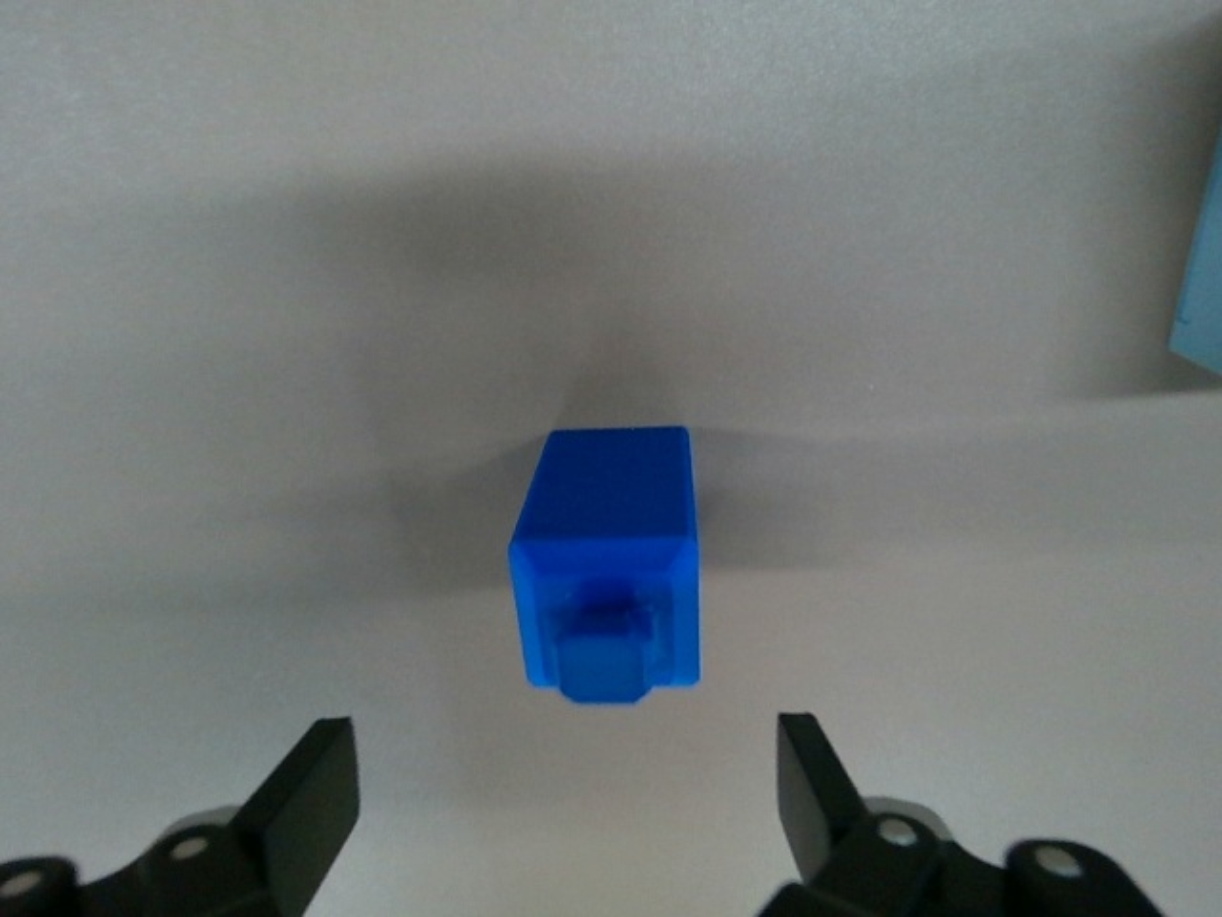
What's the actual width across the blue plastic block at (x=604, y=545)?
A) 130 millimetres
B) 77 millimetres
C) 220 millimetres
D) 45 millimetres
D)
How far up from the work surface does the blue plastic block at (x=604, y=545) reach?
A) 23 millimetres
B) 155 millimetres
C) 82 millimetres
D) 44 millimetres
C)
